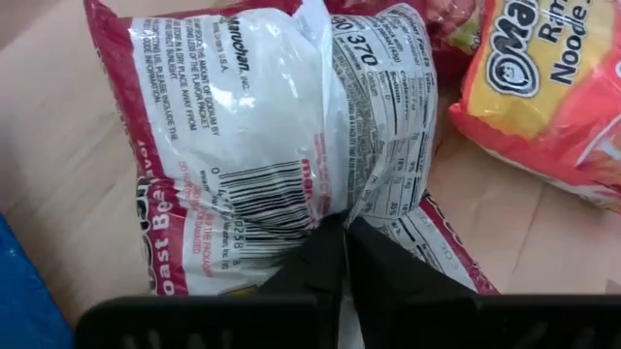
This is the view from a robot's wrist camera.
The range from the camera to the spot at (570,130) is 10.8 centimetres.
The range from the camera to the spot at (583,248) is 12.9 centimetres.
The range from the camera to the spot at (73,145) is 10.8 centimetres.
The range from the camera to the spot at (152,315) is 3.5 centimetres.
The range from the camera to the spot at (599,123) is 10.8 centimetres.
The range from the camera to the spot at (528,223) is 12.8 centimetres.
